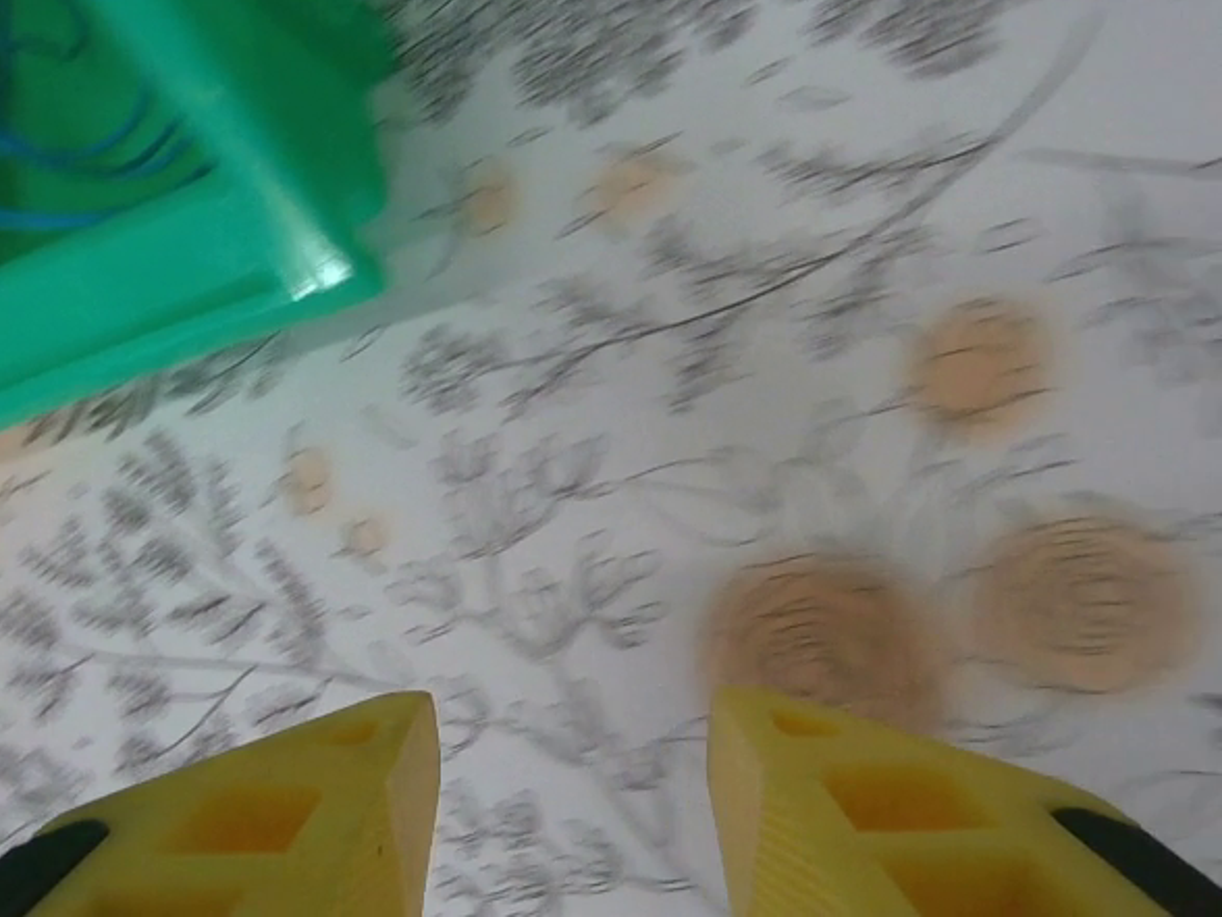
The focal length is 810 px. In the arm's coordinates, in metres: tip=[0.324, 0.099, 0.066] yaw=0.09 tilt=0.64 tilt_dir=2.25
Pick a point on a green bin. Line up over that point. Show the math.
Green bin: at (144, 292)
Going straight down, the gripper lands at: (685, 642)
Error right in the picture ≈ -0.081 m
Error up in the picture ≈ 0.061 m
Picture right, in the arm's axes = (cos(yaw), sin(yaw)) = (cos(0.09), sin(0.09)) = (0.996, 0.090)
Picture up, in the arm's axes = (-sin(yaw), cos(yaw)) = (-0.090, 0.996)
Move = error right × picture right + error up × picture up = -0.081 × (0.996, 0.090) + 0.061 × (-0.090, 0.996) = (-0.086, 0.053) m
Target = tip + move = (0.324, 0.099) + (-0.086, 0.053) = (0.238, 0.152) m
Distance to move = √((-0.086)² + 0.053²) = 0.101 m
Lined up before the move (within 0.02 m)? 0.101 ≥ 0.02, so no
